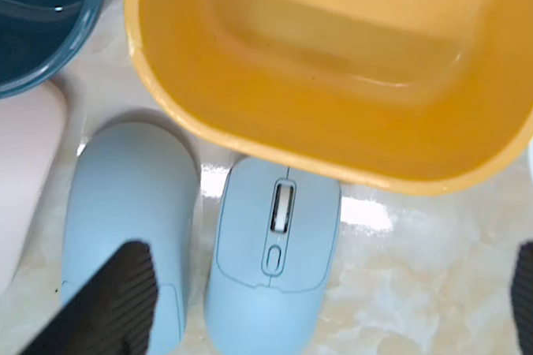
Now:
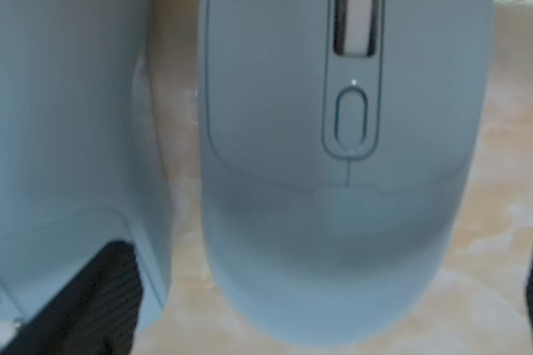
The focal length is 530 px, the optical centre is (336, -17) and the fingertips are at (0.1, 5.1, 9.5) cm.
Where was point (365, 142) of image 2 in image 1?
[278, 269]
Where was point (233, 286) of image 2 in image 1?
[214, 335]
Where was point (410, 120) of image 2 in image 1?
[298, 261]
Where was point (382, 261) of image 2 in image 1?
[281, 325]
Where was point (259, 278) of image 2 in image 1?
[227, 329]
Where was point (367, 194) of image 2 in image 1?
[277, 292]
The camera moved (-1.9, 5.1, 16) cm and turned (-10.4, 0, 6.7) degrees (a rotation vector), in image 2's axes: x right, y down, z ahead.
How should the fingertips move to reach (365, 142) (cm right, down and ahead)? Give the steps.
In image 1: (278, 269)
Lens distortion: small, but non-square pixels can throw off triangulation
Estimated depth ≈ 9.4 cm
Right of the camera ≈ 0.5 cm
Down from the camera ≈ 2.6 cm
From the fingertips = (right, down, depth) - fingertips = (0.5, 2.6, 9.4) - (0.1, 5.1, 9.5) = (0.4, -2.5, -0.1) cm
Between the fingers? no
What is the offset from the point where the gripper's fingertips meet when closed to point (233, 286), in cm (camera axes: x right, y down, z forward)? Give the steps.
In image 1: (214, 335)
Lens distortion: small, but non-square pixels can throw off triangulation
Estimated depth ≈ 10.9 cm
Right of the camera ≈ -2.1 cm
Down from the camera ≈ 5.8 cm
From the fingertips = (right, down, depth) - fingertips = (-2.1, 5.8, 10.9) - (0.1, 5.1, 9.5) = (-2.2, 0.7, 1.4) cm
Between the fingers? maybe
